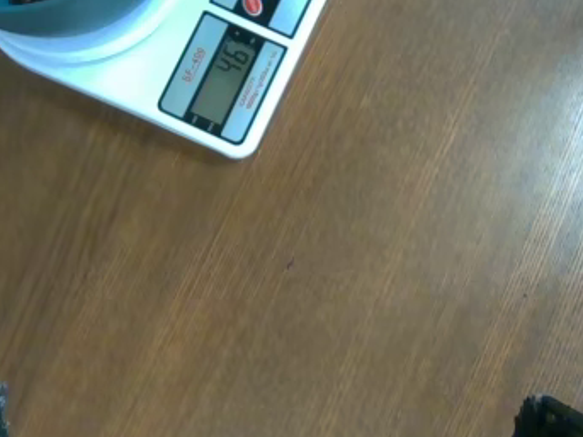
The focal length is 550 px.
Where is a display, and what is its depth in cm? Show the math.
Pixel: (230, 65)
Edge pixels: (206, 117), (242, 42)
Size in pixels = sqrt((242 - 206)**2 + (117 - 42)**2) = 83 px
Real size ~ 5.1 cm
Distance = focal length * real size / size in pixels = 550 * 5.1 / 83 = 33.8 cm
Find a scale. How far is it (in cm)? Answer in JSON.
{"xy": [189, 63], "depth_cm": 33.0}
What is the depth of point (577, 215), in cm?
32.0
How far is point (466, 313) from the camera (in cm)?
31.6
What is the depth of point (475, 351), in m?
0.312
